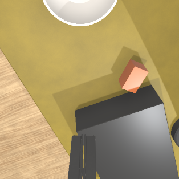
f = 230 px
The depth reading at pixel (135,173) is 44 centimeters.
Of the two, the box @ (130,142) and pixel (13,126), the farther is pixel (13,126).
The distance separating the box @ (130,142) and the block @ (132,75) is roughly 12 centimeters.
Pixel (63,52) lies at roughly 37 centimeters from the camera.
